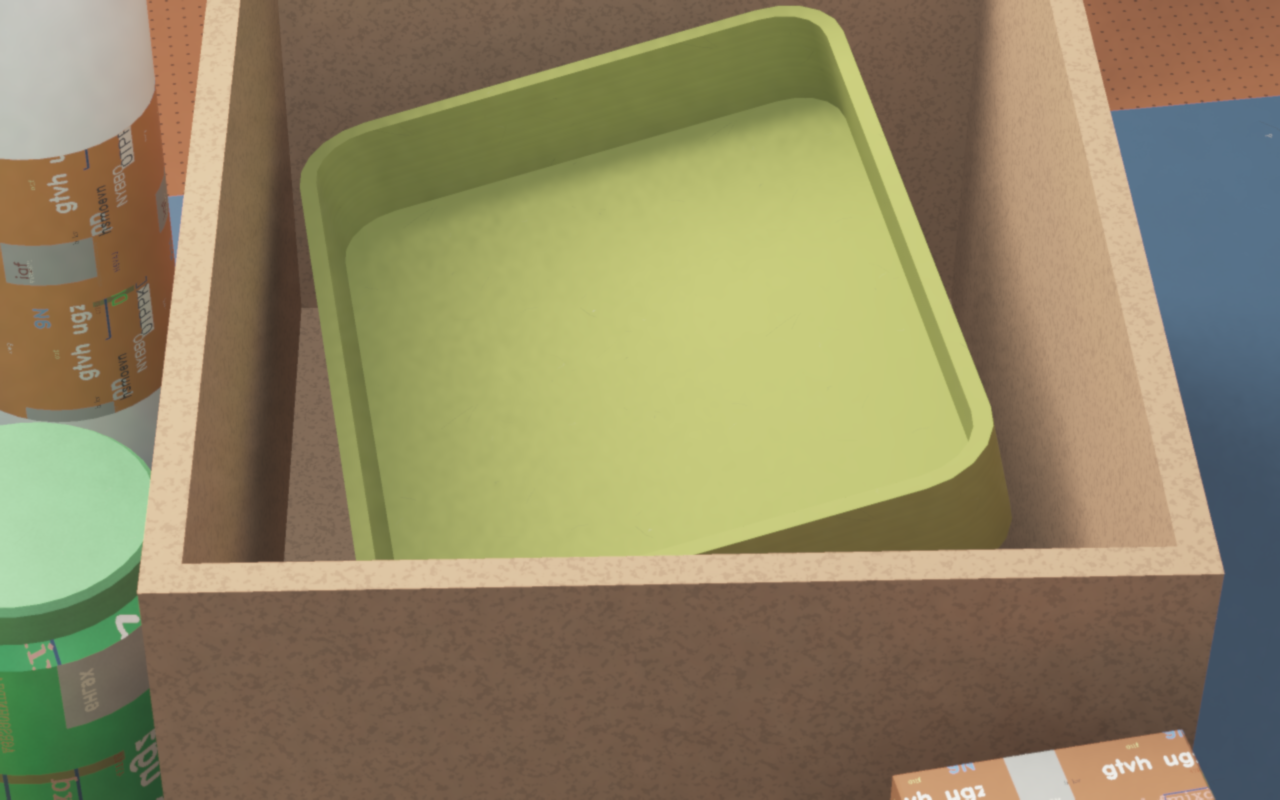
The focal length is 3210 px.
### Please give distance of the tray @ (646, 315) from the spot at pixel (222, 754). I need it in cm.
27.2

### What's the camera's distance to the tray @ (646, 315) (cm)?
102.2

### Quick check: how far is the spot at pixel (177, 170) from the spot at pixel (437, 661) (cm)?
173.4

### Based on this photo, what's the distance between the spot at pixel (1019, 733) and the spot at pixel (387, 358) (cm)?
30.6

